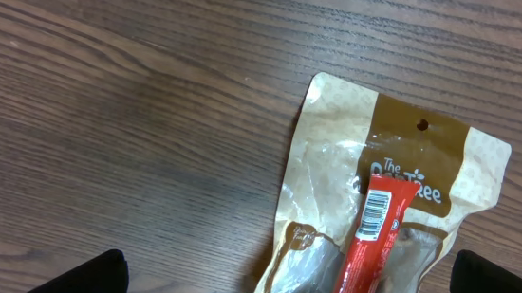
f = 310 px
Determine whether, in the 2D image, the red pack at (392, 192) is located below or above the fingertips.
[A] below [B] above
[B]
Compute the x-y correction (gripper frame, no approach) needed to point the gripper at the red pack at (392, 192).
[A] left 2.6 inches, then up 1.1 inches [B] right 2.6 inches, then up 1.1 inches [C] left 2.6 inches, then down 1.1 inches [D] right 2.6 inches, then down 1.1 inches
[D]
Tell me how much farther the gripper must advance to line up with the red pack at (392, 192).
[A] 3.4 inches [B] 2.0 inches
[A]
